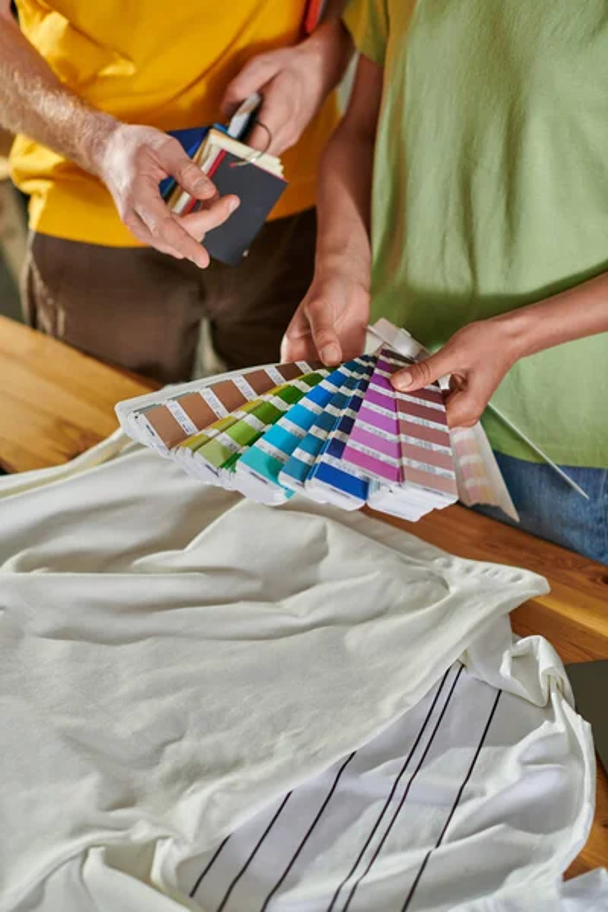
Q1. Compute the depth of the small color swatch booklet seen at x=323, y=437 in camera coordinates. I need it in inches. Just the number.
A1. 42.5

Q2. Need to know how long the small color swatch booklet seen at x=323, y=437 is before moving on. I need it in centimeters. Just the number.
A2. 31.0

